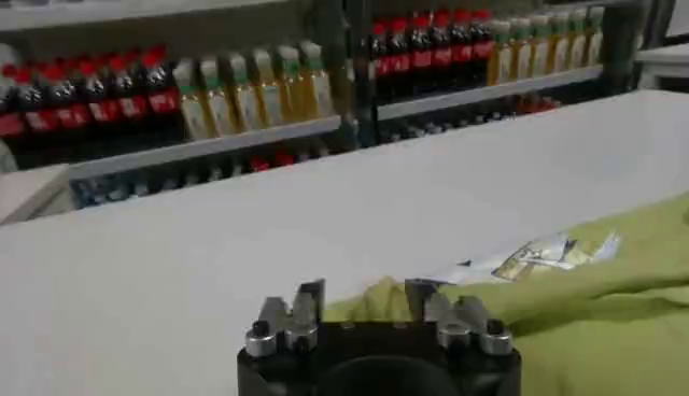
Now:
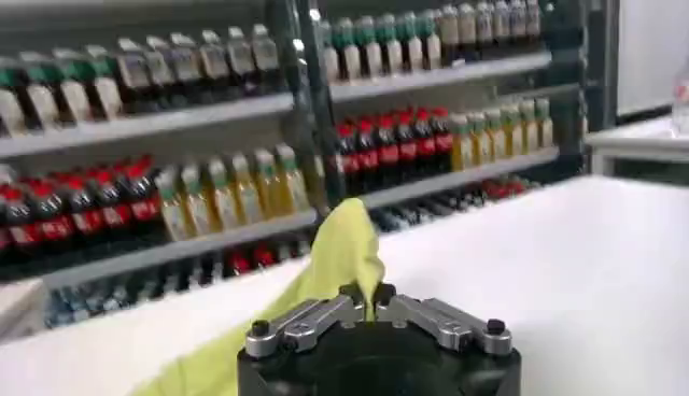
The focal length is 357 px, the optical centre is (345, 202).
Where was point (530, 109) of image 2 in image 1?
[581, 17]
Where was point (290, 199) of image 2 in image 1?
[314, 102]
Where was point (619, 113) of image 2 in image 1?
[669, 34]
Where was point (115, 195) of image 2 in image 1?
[131, 84]
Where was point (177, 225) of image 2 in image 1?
[196, 121]
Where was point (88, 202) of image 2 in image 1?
[103, 91]
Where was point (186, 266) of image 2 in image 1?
[205, 168]
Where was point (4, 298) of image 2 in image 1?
[35, 179]
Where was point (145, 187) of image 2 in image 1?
[163, 78]
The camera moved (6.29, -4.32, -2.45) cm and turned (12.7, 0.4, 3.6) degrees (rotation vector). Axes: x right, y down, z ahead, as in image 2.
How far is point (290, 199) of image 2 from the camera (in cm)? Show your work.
Same point in image 1: (314, 102)
Lens distortion: small
Corrected for the turn = (314, 102) rotated by (-12.7, -0.4, -3.6) degrees = (309, 186)
Shift in x = 309 - 290 = 19 px
Pixels from centre = 309 - 345 = -36 px
Depth = (focal length · move right - pixels from centre · move ahead) / shift = (357 · 6.29 - (-36) · (-2.45)) / 19 = (2245.53 - 88.2) / 19 = 2157.33 / 19 = 113.5 cm
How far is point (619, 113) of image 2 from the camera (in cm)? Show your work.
Same point in image 1: (669, 34)
Lens distortion: small
Corrected for the turn = (669, 34) rotated by (-12.7, -0.4, -3.6) degrees = (632, 106)
Shift in x = 632 - 619 = 13 px
Pixels from centre = 632 - 345 = 287 px
Depth = (focal length · move right - pixels from centre · move ahead) / shift = (357 · 6.29 - 287 · (-2.45)) / 13 = (2245.53 - (-703.15)) / 13 = 2948.68 / 13 = 226.8 cm
